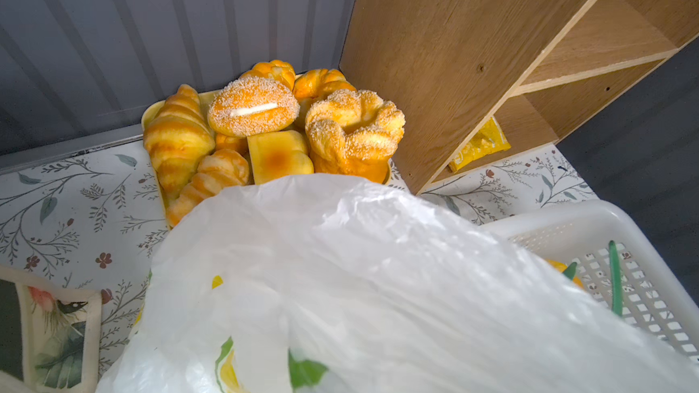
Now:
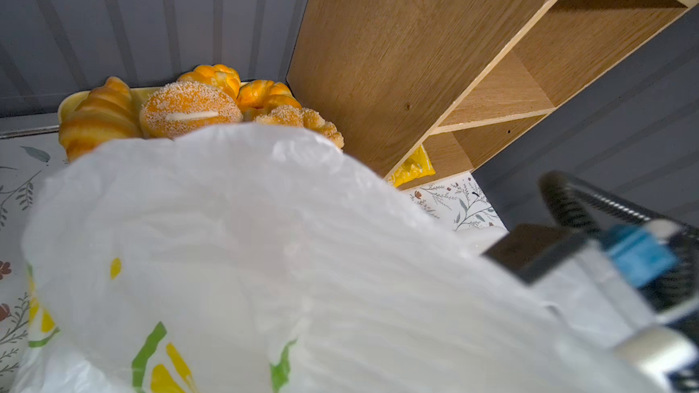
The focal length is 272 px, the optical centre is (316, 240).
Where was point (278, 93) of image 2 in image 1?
[332, 79]
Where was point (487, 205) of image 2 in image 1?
[578, 181]
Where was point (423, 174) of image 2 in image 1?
[496, 150]
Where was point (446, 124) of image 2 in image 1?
[530, 81]
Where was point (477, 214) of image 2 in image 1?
[565, 191]
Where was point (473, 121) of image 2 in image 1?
[565, 75]
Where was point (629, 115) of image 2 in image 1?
out of view
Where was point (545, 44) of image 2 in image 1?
out of view
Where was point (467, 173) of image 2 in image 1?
[551, 145]
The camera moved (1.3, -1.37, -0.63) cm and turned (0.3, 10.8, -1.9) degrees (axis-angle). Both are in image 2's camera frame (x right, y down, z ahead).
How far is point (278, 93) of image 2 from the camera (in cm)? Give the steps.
Same point in image 1: (332, 79)
Lens distortion: small, but non-square pixels can throw off triangulation
Estimated depth ≈ 40.5 cm
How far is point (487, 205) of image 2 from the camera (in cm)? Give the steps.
Same point in image 1: (578, 181)
Lens distortion: small
With the camera's turn undone = (578, 181) rotated by (-0.3, -10.8, 1.9) degrees = (495, 197)
Disparity in x = 495 - 487 = 8 px, too small to triangulate
Estimated depth ≈ 54.4 cm
